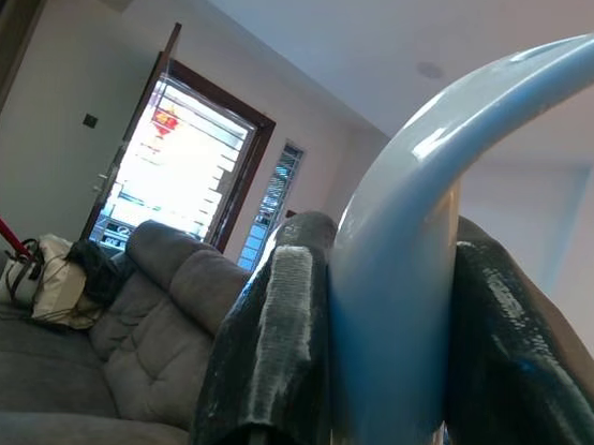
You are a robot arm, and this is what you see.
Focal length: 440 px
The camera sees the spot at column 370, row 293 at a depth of 6.4 cm.
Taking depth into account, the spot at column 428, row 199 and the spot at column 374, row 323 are 2.0 cm apart.
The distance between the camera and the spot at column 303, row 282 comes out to 6.4 cm.
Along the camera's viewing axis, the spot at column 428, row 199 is 6.0 cm out.
